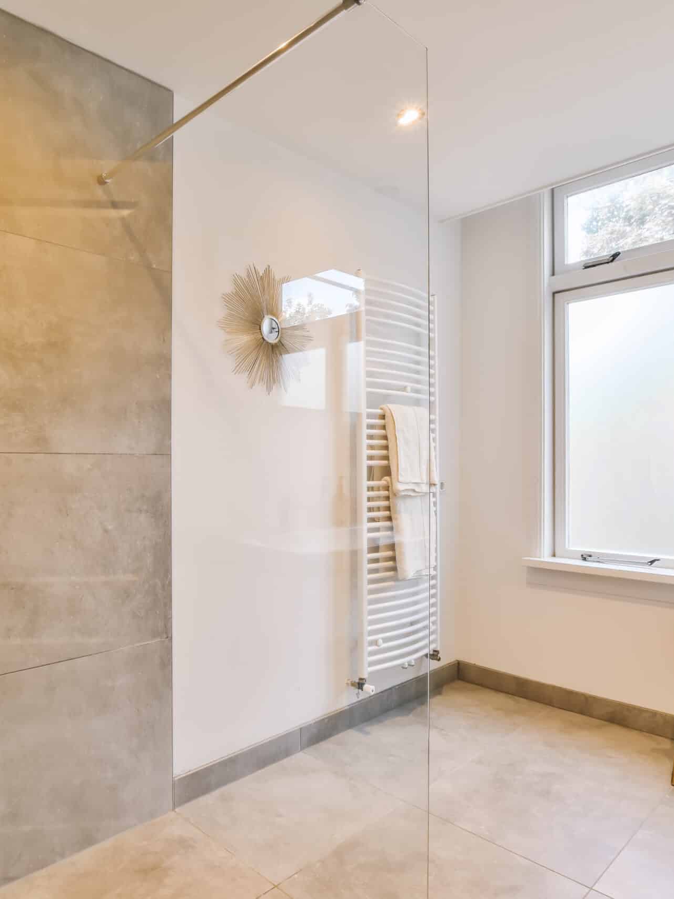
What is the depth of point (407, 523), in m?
1.831
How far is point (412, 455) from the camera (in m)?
1.785
